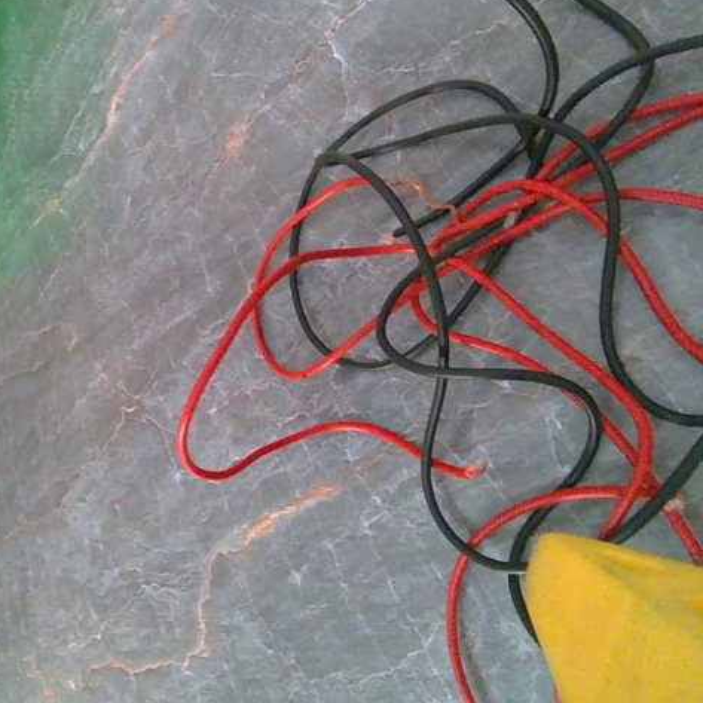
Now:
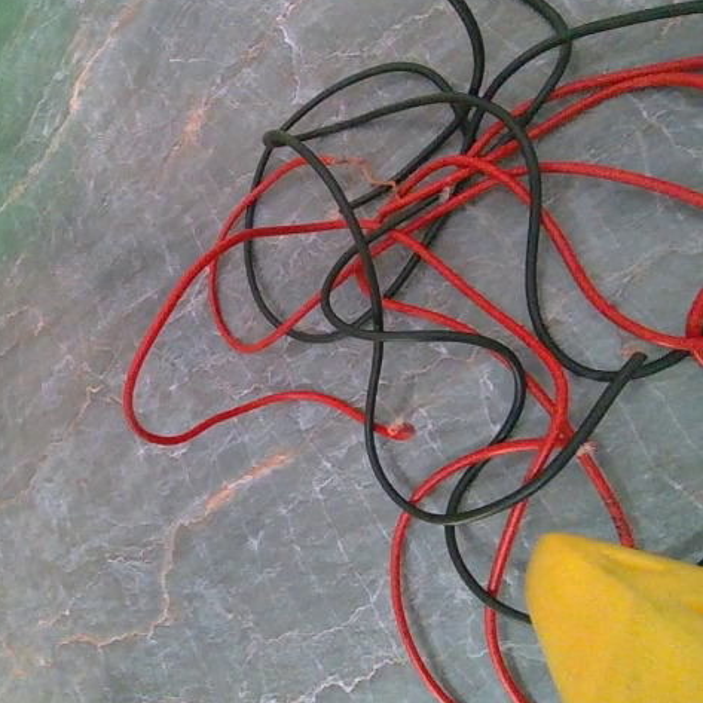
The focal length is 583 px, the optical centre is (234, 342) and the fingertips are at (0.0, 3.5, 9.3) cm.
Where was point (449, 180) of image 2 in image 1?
[515, 205]
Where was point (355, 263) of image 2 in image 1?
[411, 290]
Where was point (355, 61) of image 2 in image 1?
[410, 78]
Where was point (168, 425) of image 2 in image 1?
[206, 450]
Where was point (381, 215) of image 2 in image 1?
[439, 240]
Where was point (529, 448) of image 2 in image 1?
[606, 495]
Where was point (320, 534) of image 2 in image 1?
[368, 572]
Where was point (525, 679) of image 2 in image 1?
out of view
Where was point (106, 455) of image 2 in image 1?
[141, 477]
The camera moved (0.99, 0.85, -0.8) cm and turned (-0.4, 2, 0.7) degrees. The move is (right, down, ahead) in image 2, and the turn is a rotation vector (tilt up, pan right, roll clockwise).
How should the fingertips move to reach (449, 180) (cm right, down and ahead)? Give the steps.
Same point in image 1: (515, 205)
Lens distortion: small
With the camera's turn undone = (515, 205) rotated by (0.4, -2, -0.7) degrees = (489, 200)
Disparity in x = 489 - 449 = 40 px
Pixels from centre = 489 - 234 = 255 px
Depth = (focal length · move right - pixels from centre · move ahead) / disparity = (583 · 0.99 - 255 · (-0.8)) / 40 = (577.17 - (-204)) / 40 = 781.17 / 40 = 19.5 cm
Right of the camera = (x - centre x) · depth / focal length = (449 - 234) · 19.5 / 583 = 7.2 cm
Down from the camera = (y - centre y) · depth / focal length = (180 - 342) · 19.5 / 583 = -5.4 cm
Offset = (right, down, depth) - fingertips = (7.2, -5.4, 19.5) - (0.0, 3.5, 9.3) = (7.2, -8.9, 10.2) cm
Would closing now pinch that exact spot? no
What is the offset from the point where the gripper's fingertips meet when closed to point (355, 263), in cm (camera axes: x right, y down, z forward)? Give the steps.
Same point in image 1: (411, 290)
Lens distortion: small
With the camera's turn undone = (411, 290) rotated by (0.4, -2, -0.7) degrees = (388, 284)
Disparity in x = 388 - 355 = 33 px
Pixels from centre = 388 - 234 = 154 px
Depth = (focal length · move right - pixels from centre · move ahead) / disparity = (583 · 0.99 - 154 · (-0.8)) / 33 = (577.17 - (-123.2)) / 33 = 700.37 / 33 = 21.2 cm
Right of the camera = (x - centre x) · depth / focal length = (355 - 234) · 21.2 / 583 = 4.4 cm
Down from the camera = (y - centre y) · depth / focal length = (263 - 342) · 21.2 / 583 = -2.9 cm
Offset = (right, down, depth) - fingertips = (4.4, -2.9, 21.2) - (0.0, 3.5, 9.3) = (4.4, -6.4, 11.9) cm
Would closing now pinch that exact spot? no
